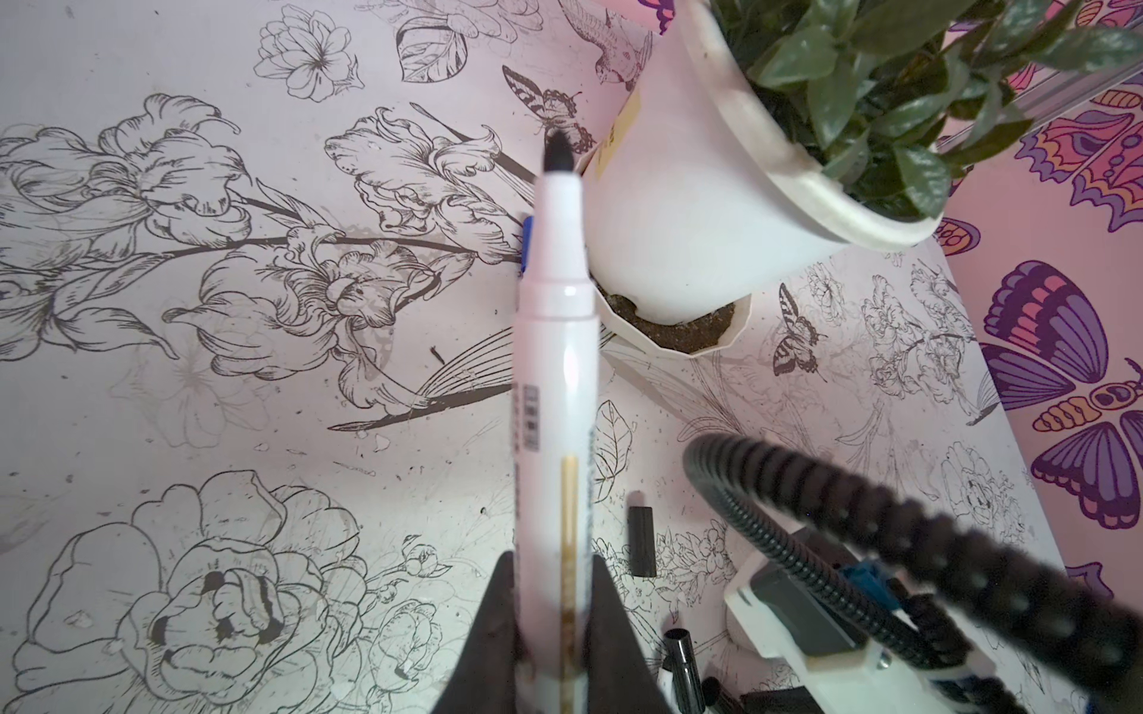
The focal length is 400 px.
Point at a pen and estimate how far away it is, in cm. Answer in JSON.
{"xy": [557, 370], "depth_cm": 5.7}
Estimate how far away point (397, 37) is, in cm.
26.8
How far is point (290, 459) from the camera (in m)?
0.18
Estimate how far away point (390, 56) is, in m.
0.26
